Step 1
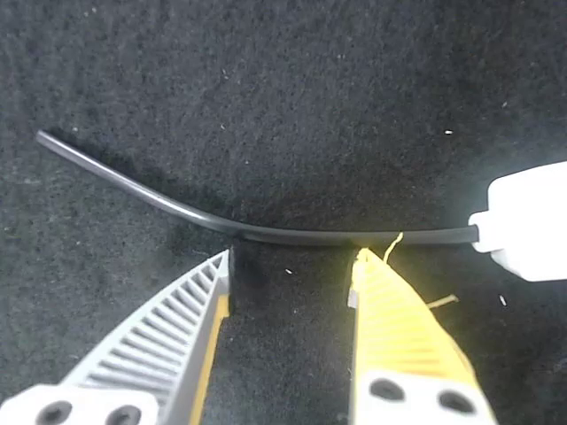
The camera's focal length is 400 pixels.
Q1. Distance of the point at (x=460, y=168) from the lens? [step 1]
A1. Roughly 124 millimetres

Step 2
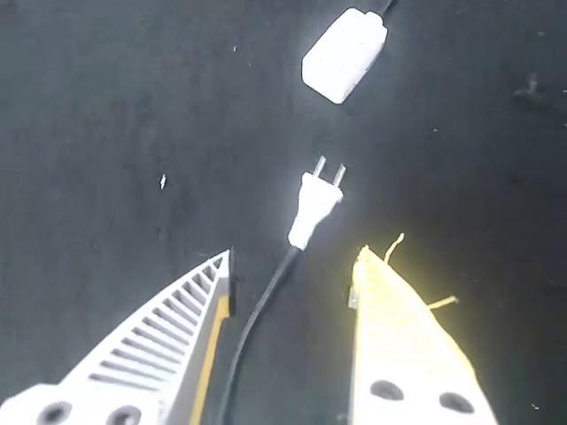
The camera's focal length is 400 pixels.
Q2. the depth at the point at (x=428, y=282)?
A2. Roughly 220 millimetres

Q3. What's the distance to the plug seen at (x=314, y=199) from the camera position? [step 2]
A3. Roughly 228 millimetres

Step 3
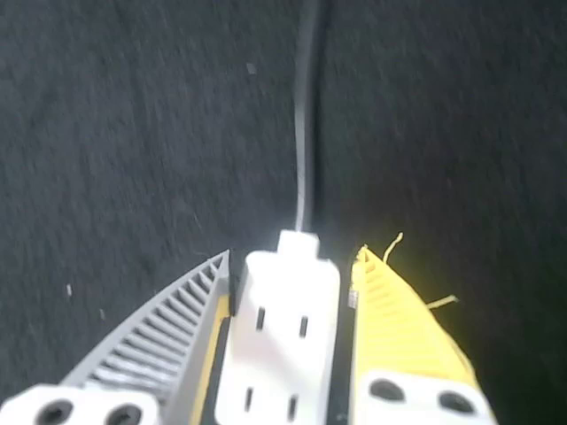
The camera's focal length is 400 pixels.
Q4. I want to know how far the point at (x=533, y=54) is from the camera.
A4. Roughly 137 millimetres

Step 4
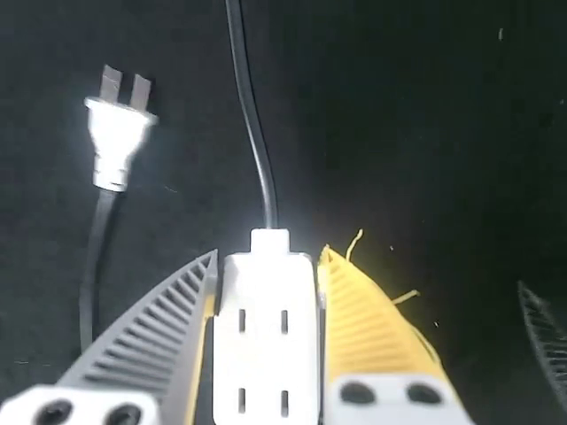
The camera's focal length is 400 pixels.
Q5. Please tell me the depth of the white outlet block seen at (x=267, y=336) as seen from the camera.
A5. Roughly 118 millimetres

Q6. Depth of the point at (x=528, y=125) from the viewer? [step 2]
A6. Roughly 229 millimetres

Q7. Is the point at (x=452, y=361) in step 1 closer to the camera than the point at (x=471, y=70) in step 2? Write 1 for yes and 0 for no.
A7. 1

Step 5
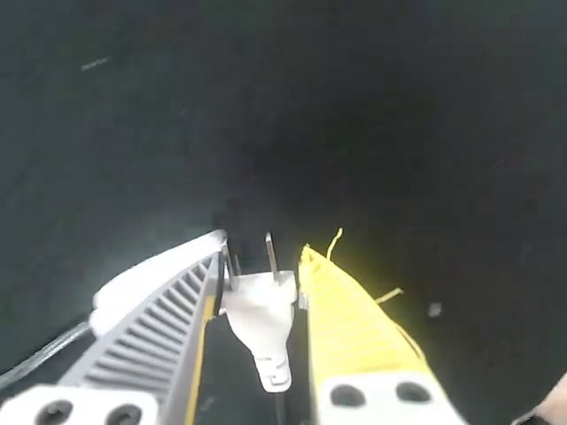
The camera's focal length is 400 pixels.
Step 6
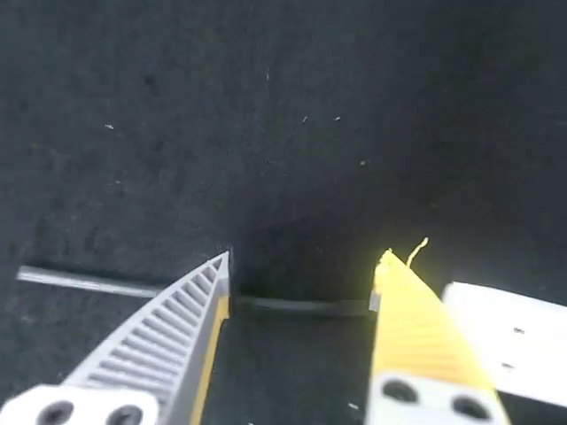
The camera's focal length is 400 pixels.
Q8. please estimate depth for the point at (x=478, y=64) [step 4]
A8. Roughly 177 millimetres

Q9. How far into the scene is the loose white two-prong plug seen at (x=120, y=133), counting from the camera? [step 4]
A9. Roughly 180 millimetres

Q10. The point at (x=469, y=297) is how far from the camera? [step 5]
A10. Roughly 192 millimetres

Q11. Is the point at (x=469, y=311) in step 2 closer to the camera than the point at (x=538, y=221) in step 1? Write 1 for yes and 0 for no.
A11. 0

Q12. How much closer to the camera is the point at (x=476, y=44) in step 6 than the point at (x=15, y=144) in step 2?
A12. 137 millimetres

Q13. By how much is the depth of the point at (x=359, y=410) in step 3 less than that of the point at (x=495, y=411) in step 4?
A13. 173 millimetres

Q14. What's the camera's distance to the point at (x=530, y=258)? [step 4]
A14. Roughly 209 millimetres

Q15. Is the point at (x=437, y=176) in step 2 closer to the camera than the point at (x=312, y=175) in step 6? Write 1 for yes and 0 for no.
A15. 0

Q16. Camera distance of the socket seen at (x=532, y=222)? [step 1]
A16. Roughly 111 millimetres

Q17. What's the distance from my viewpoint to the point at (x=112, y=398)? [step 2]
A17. Roughly 71 millimetres

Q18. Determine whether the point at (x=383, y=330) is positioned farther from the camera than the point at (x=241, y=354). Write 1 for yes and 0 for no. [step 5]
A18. 0

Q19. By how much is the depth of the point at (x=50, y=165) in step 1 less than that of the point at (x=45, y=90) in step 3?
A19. 53 millimetres

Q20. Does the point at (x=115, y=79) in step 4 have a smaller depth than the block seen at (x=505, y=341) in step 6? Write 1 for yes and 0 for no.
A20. 0

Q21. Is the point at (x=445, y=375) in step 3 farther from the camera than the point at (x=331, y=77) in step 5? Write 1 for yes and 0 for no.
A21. 0

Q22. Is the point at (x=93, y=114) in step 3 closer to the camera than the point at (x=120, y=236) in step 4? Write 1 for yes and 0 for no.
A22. 1

